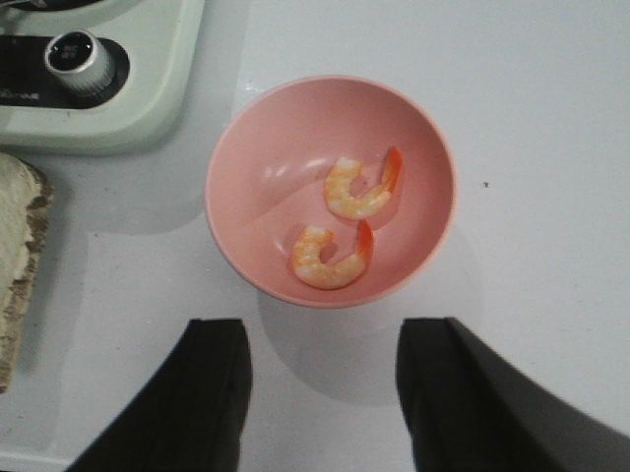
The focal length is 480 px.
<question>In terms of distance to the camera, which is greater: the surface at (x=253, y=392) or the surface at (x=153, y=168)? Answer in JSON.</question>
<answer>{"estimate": "surface at (x=153, y=168)"}</answer>
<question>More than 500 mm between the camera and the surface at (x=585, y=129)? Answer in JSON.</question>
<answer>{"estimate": false}</answer>
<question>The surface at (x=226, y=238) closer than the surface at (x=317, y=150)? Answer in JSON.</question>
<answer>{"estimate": true}</answer>
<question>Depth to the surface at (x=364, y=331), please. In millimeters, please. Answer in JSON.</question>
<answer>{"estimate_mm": 290}</answer>
